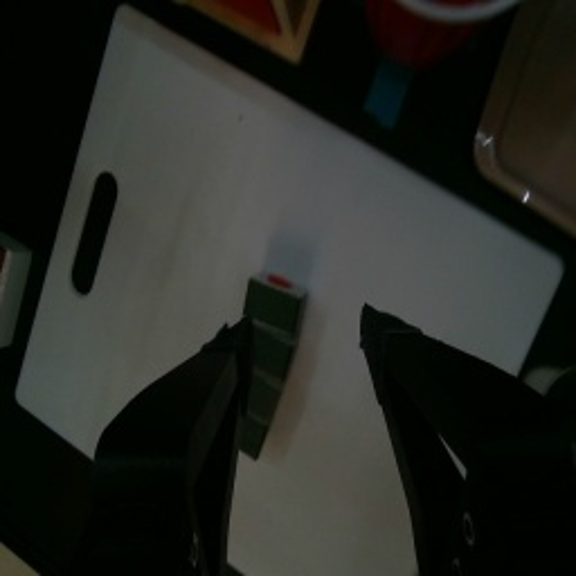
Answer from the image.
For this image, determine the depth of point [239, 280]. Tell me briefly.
Measured from the camera, point [239, 280] is 26.9 cm away.
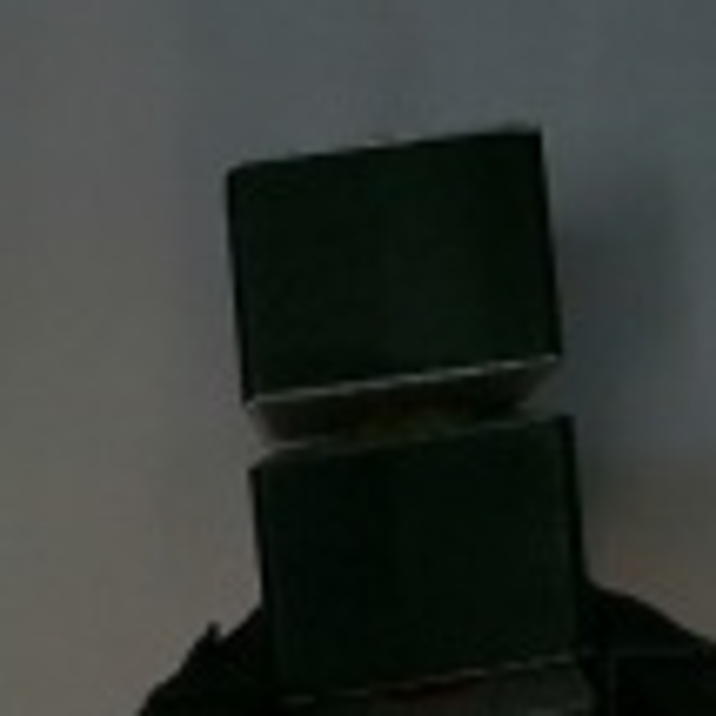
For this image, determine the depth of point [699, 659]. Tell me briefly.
Measured from the camera, point [699, 659] is 11.0 cm away.
